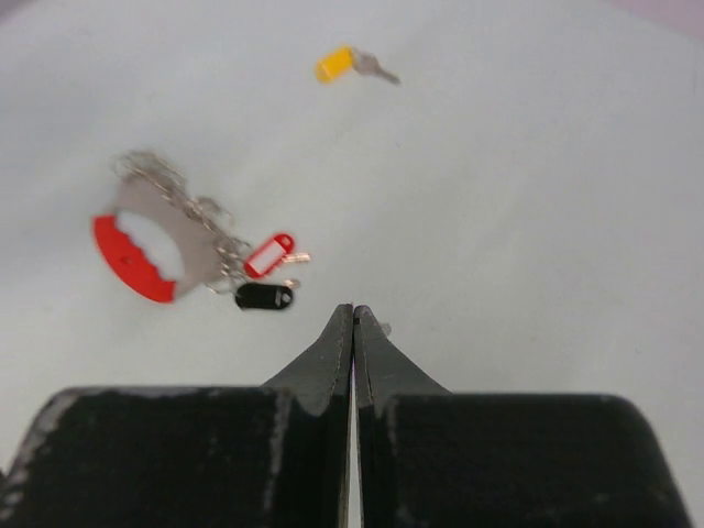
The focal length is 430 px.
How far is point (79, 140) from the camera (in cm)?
42.9
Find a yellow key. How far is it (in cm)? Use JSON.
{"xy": [331, 66], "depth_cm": 43.7}
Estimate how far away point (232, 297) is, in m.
0.35
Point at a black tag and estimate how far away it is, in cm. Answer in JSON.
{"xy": [257, 296], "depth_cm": 35.1}
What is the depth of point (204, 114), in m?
0.43
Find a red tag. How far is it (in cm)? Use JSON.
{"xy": [270, 253], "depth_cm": 36.6}
